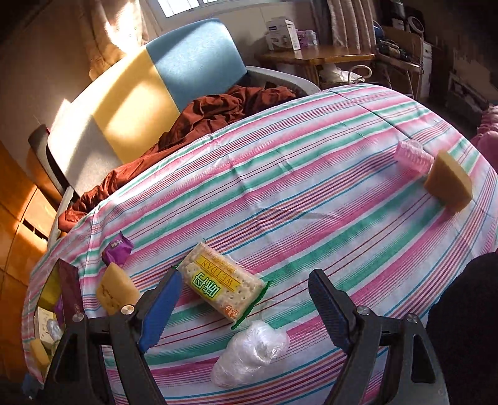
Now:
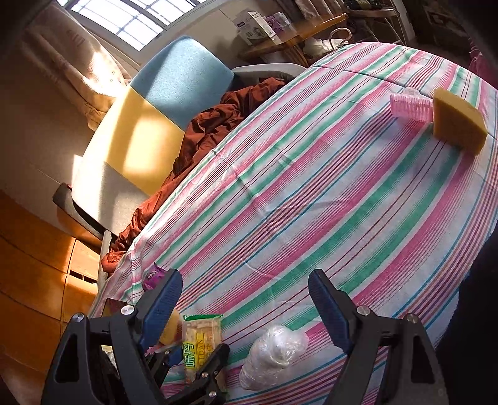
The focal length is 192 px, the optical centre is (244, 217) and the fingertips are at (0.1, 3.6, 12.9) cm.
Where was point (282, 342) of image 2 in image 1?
[268, 338]
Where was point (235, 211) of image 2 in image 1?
[224, 200]
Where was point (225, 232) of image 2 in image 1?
[209, 218]
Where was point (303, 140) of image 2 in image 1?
[306, 153]
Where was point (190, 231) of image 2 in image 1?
[167, 208]
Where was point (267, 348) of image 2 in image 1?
[252, 344]
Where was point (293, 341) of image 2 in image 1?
[280, 339]
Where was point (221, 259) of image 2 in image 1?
[199, 244]
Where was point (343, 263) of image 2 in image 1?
[329, 272]
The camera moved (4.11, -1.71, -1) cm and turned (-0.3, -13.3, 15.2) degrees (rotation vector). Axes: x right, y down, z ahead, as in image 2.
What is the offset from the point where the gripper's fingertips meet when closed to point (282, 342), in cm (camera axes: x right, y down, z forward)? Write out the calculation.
Match in image 1: (268, 338)
Lens distortion: noticeable, but triangulation still works here
With the camera's turn undone = (268, 338) rotated by (0.3, 13.3, -15.2) degrees = (349, 329)
Shift in x = 349 - 282 = 67 px
Pixels from centre = 349 - 244 = 105 px
Depth = (focal length · move right - pixels from centre · move ahead) / shift = (192 · 4.11 - 105 · (-1)) / 67 = (789.12 - (-105)) / 67 = 894.12 / 67 = 13.3 cm
Right of the camera ≈ 3.1 cm
Down from the camera ≈ 10.4 cm
Offset = (right, down, depth) - fingertips = (3.1, 10.4, 13.3) - (0.1, 3.6, 12.9) = (3.0, 6.8, 0.4) cm
Between the fingers? no
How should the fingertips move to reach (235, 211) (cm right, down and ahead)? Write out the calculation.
Match in image 1: (224, 200)
Lens distortion: small
With the camera's turn undone = (224, 200) rotated by (0.3, 13.3, -15.2) degrees = (264, 199)
Shift in x = 264 - 235 = 29 px
Pixels from centre = 264 - 244 = 20 px
Depth = (focal length · move right - pixels from centre · move ahead) / shift = (192 · 4.11 - 20 · (-1)) / 29 = (789.12 - (-20)) / 29 = 809.12 / 29 = 27.9 cm
Right of the camera = (x - centre x) · depth / focal length = (235 - 244) · 27.9 / 192 = -1.3 cm
Down from the camera = (y - centre y) · depth / focal length = (211 - 217) · 27.9 / 192 = -0.9 cm
Offset = (right, down, depth) - fingertips = (-1.3, -0.9, 27.9) - (0.1, 3.6, 12.9) = (-1.4, -4.5, 15.0) cm
Between the fingers? no
